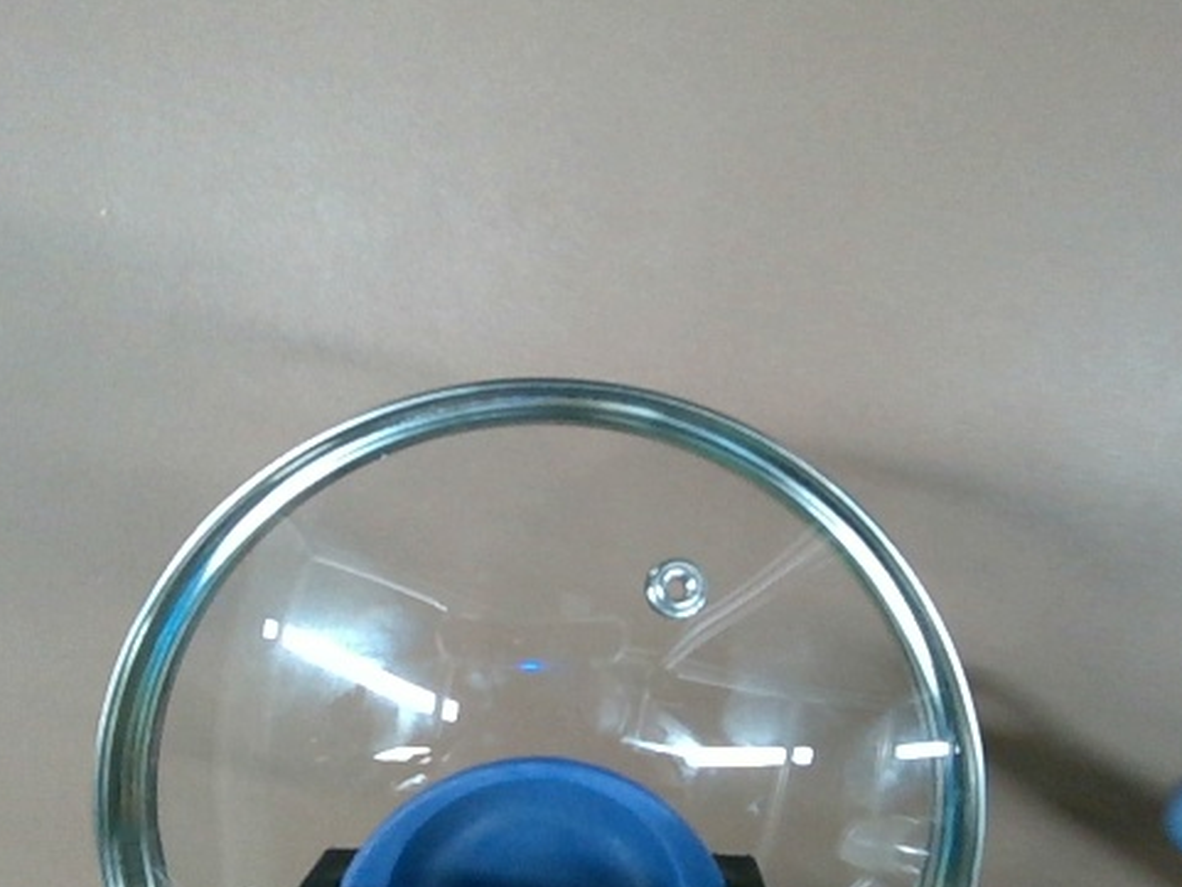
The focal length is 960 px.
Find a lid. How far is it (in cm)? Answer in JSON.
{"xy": [495, 571], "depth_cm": 33.6}
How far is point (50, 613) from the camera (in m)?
0.387
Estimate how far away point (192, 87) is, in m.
0.341
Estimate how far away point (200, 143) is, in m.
0.345
